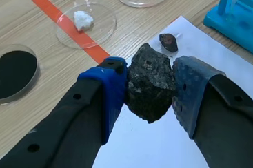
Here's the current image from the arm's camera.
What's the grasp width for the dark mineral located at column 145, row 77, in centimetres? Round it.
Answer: 2 cm
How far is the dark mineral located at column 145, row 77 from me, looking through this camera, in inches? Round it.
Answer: 5 in
